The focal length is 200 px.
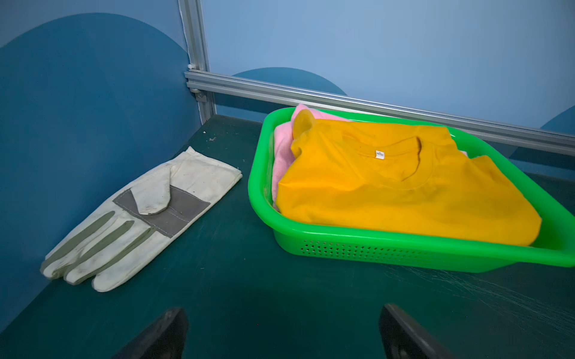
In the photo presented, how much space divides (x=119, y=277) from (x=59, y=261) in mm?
70

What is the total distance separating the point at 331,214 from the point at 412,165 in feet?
0.531

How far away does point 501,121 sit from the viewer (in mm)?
456

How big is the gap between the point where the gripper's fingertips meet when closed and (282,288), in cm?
14.7

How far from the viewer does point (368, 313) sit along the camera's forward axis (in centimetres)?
21.9

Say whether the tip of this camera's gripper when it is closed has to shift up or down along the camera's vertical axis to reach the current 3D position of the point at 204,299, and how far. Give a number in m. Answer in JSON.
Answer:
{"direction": "down", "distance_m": 0.063}

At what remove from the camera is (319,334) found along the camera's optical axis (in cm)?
20.4

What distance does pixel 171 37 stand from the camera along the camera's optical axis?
406 mm

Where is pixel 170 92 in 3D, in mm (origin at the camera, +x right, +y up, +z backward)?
(-243, 186, -426)

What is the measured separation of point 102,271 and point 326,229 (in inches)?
9.80

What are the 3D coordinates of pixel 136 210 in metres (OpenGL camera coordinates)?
(-0.207, -0.031, -0.279)

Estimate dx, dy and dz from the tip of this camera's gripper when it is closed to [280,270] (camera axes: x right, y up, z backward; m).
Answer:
(-0.006, -0.045, -0.148)

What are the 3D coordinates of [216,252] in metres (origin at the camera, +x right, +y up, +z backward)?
(-0.087, -0.078, -0.253)

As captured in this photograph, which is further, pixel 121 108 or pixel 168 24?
pixel 168 24

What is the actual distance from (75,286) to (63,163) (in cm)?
14.3

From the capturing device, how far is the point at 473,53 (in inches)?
15.55

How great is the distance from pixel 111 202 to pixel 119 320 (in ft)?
0.521

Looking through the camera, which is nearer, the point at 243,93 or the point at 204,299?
the point at 204,299

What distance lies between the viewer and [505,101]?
0.432m

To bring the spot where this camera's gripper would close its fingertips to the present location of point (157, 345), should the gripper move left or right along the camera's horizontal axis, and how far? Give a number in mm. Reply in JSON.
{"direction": "left", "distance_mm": 44}

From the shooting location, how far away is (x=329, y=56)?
44.6 centimetres

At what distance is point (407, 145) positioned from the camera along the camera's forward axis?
31.2 centimetres

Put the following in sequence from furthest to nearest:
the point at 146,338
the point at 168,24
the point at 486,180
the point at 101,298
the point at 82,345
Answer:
the point at 168,24 → the point at 486,180 → the point at 101,298 → the point at 82,345 → the point at 146,338

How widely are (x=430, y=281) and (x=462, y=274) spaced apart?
1.96 inches

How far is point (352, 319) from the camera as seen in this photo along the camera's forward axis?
215 mm

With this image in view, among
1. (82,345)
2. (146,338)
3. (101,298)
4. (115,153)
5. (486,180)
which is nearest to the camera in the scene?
(146,338)

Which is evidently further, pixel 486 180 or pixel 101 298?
pixel 486 180
